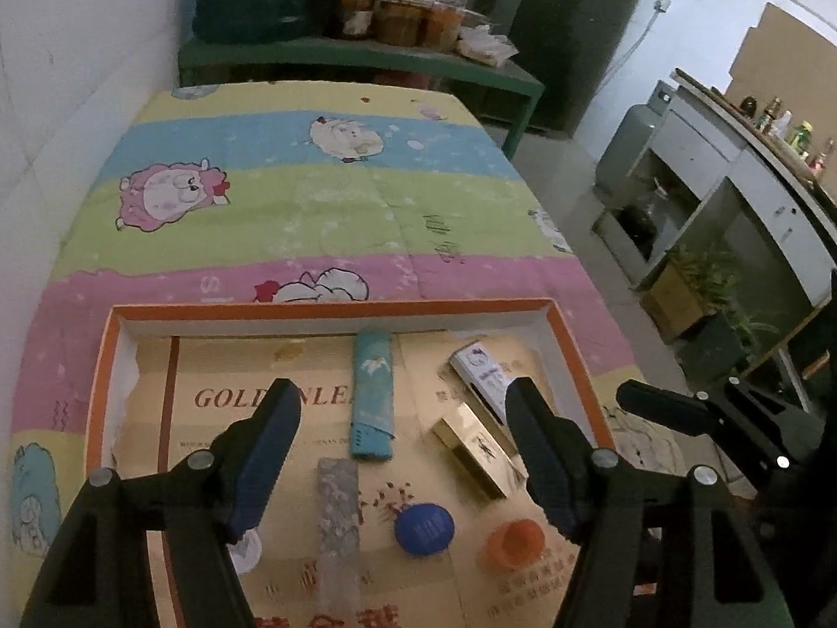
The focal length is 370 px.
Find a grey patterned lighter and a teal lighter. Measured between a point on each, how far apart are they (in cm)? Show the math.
Grey patterned lighter: at (338, 524), depth ≈ 14.6 cm
Teal lighter: at (372, 396), depth ≈ 20.2 cm
Gap across the image ≈ 5.0 cm
Depth gap = 20.2 - 14.6 = 5.6 cm
Distance = √(gap across the image² + depth gap²) = √(5.0² + 5.6²) = 7.5 cm
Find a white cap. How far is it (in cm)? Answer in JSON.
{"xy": [246, 548], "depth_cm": 13.7}
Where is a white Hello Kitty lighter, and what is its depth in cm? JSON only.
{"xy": [486, 378], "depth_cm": 22.7}
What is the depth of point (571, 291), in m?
0.324
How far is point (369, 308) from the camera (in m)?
0.225
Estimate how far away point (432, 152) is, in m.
0.424
